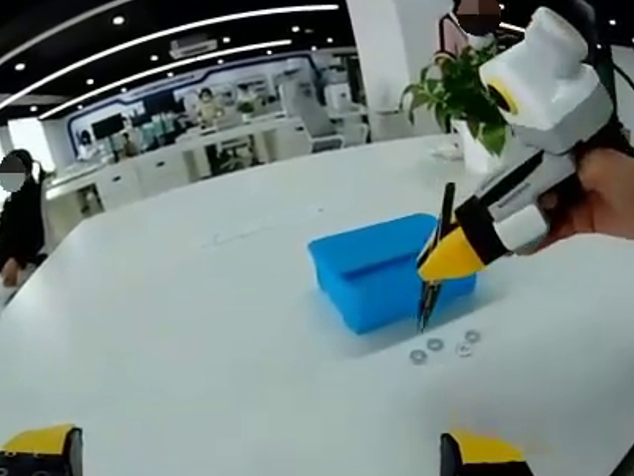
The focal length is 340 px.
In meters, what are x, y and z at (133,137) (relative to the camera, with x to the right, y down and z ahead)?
(-2.711, -1.613, 4.390)

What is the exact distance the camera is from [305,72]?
5.054 meters

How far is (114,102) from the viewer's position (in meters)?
4.467

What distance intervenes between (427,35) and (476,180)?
262.8cm

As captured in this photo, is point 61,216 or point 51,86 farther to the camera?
point 51,86

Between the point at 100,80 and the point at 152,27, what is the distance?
166.3 centimetres

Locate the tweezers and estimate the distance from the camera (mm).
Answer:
(425, 307), 252 mm

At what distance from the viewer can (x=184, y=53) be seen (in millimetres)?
4421

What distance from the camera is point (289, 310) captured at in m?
0.366

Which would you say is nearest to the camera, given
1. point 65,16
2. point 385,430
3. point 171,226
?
point 385,430

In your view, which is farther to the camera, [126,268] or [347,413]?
[126,268]

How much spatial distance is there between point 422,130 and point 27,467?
2.984 meters

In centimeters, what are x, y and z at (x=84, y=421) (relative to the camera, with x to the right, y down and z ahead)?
(-21.7, 17.4, 22.6)

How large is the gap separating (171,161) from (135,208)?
5.368 feet

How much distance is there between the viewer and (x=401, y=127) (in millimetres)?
2956

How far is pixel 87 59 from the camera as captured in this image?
3296mm

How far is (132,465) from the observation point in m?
0.188

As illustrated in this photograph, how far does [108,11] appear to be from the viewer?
8.639 feet
